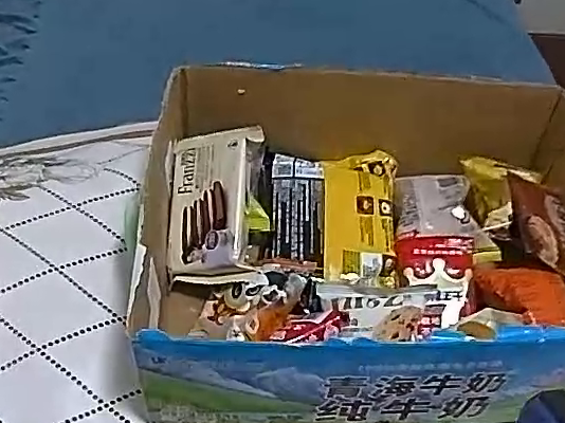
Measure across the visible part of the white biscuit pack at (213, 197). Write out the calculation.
Physical span ≈ 10.7 cm
Edges: (211, 283), (216, 132)
Span in the image = sqrt((216 - 211)^2 + (283 - 132)^2) = 151 px
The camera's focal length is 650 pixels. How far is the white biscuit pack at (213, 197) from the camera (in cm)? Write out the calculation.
Distance from the camera = focal length * physical span / span in the image = 650 * 10.7 / 151 = 46.1 cm
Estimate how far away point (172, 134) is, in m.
0.473
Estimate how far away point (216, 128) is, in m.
0.518
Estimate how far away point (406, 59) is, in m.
1.174
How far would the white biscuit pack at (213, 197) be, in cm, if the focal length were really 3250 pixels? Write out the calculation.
Distance from the camera = focal length * physical span / span in the image = 3250 * 10.7 / 151 = 230.3 cm
